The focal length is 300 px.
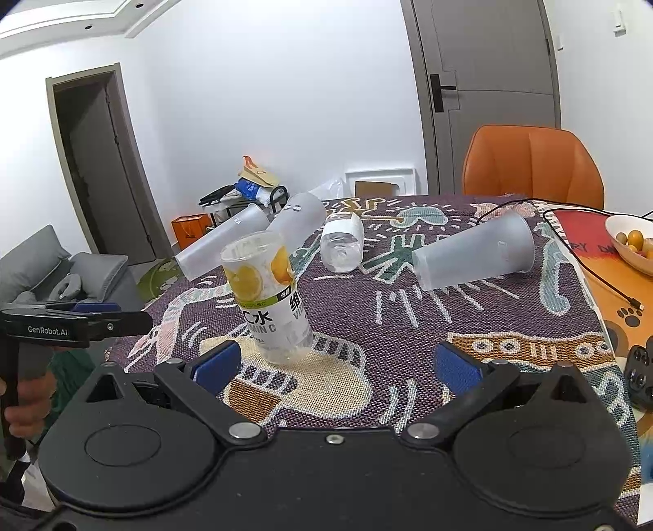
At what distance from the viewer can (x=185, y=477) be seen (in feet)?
0.126

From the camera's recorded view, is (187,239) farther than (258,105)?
Yes

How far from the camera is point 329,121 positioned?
6.009 feet

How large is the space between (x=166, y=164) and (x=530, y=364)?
2.971m

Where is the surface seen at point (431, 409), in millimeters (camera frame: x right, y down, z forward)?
(82, 120, 232)

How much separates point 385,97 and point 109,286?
1.945m

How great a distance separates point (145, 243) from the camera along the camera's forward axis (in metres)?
2.684

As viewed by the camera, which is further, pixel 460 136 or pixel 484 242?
pixel 460 136

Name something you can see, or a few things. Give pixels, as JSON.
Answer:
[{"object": "clear labelled cup", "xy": [342, 243]}]

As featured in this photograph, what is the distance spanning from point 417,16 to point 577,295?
1814 mm

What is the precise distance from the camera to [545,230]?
0.429m

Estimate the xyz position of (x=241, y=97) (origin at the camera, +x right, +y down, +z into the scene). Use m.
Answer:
(-0.688, -1.252, 1.901)

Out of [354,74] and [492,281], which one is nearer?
[492,281]

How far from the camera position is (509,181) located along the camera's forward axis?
78.8 cm

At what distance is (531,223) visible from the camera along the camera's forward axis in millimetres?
477

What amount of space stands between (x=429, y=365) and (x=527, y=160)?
830mm

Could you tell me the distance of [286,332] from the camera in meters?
0.286

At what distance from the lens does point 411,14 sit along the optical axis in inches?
50.21
